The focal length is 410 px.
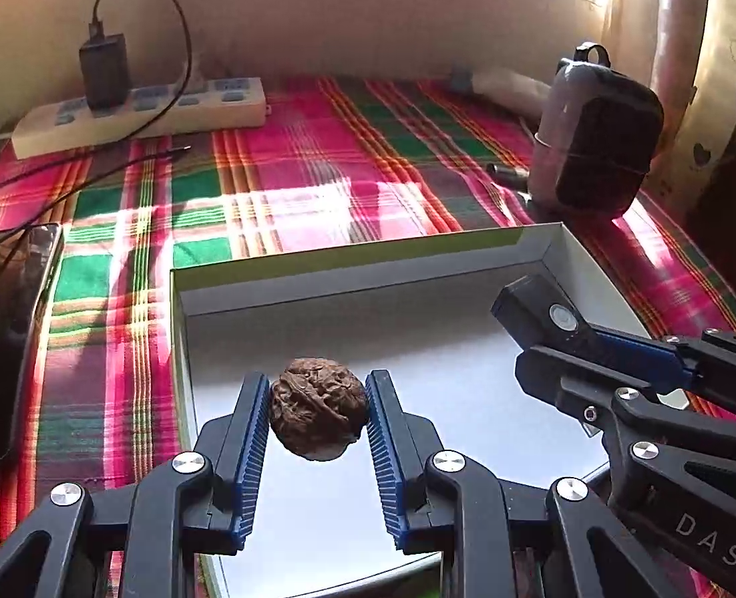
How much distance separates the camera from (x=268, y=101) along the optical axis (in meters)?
0.387

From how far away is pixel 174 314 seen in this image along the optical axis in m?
0.162

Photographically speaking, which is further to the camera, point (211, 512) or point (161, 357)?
point (161, 357)

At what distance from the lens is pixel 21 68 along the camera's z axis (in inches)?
11.13

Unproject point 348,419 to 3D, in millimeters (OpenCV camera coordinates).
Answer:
(-5, 32, 107)

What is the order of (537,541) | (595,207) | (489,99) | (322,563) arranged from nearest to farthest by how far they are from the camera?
(537,541), (322,563), (595,207), (489,99)

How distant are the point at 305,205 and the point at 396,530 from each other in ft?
0.769

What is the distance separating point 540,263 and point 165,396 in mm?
248

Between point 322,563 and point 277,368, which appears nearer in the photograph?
point 322,563

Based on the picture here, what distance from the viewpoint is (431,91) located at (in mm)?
483

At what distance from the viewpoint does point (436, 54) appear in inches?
18.83

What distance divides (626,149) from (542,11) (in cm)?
36.0

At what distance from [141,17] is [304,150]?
25.9 centimetres

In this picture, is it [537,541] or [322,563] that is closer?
[537,541]

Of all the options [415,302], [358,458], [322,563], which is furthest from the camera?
[415,302]

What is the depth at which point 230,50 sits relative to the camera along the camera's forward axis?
39.1 cm

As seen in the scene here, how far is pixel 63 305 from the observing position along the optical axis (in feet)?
0.602

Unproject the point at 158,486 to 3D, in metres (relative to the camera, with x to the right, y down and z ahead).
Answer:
(-0.039, 0.037, 0.066)

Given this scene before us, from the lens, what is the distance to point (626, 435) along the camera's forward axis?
0.293ft

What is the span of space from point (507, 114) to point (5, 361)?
1.833 feet

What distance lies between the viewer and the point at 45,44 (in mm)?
281

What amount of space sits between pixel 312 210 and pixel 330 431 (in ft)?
0.627

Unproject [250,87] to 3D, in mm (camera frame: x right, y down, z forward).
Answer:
(-110, -205, 349)
